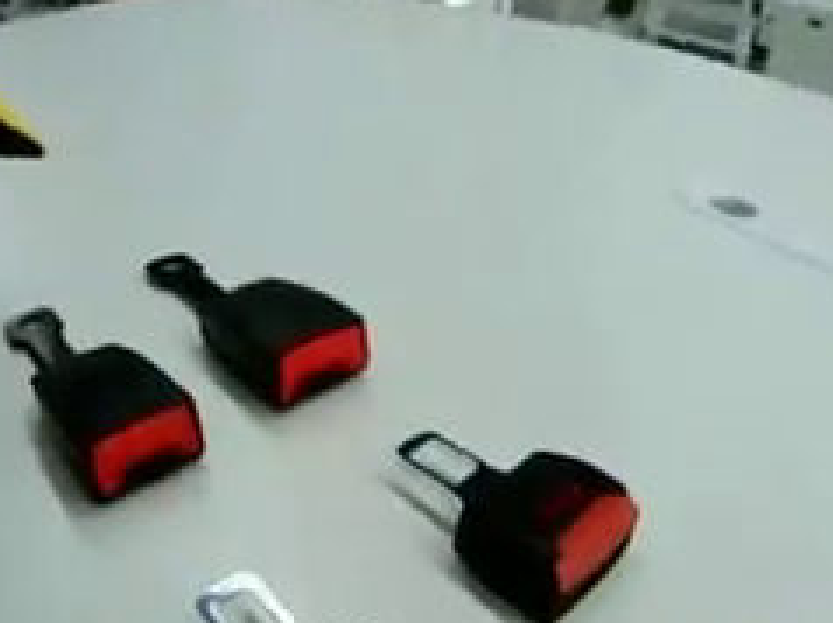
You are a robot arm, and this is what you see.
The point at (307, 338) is 3 centimeters above the tabletop.
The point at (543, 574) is 2 centimeters above the tabletop.
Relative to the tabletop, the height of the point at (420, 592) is 0 centimeters.
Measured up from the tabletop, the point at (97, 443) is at 3 centimeters.
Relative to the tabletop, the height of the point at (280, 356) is 3 centimeters.
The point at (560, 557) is 3 centimeters above the tabletop.
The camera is 20 centimeters above the tabletop.
